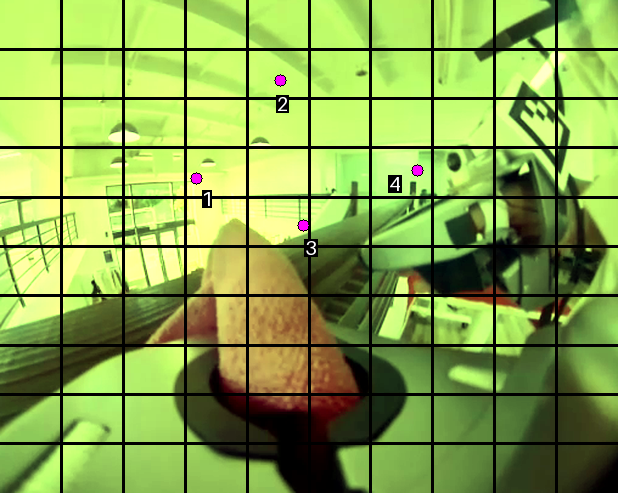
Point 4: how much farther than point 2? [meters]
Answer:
1.82 m
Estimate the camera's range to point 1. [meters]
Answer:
6.27 m
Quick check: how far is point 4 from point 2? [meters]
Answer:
4.54 m
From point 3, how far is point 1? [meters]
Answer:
4.92 m
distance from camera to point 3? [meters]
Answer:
5.60 m
